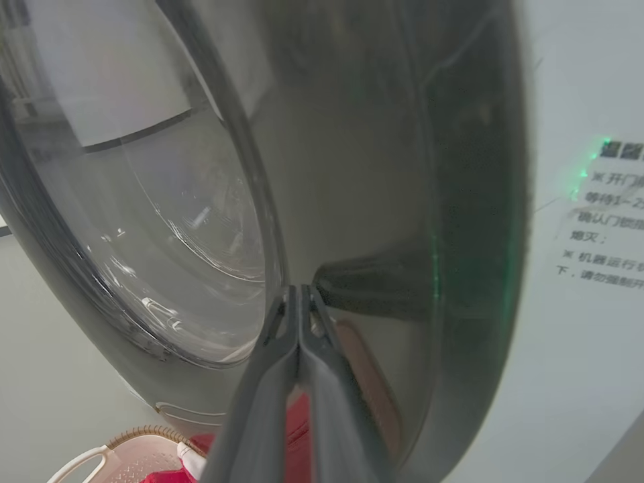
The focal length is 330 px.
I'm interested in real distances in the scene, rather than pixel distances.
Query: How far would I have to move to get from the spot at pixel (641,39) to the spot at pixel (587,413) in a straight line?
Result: About 11.2 cm.
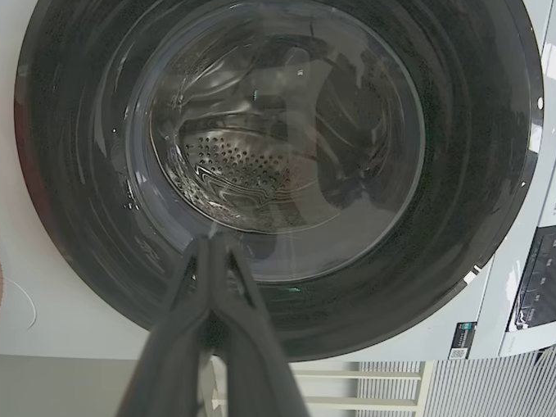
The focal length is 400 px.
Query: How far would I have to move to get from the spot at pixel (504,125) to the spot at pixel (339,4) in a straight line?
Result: About 16.5 cm.
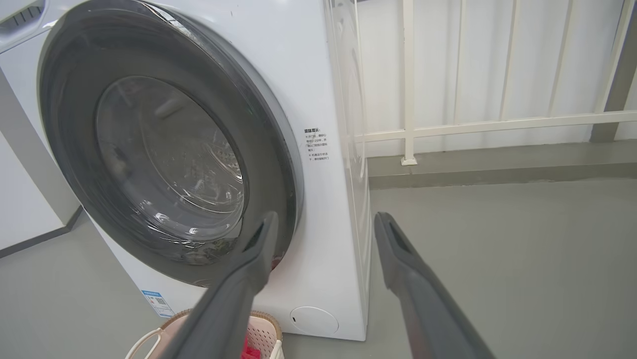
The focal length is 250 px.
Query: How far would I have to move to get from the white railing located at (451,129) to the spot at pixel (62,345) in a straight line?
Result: About 146.7 cm.
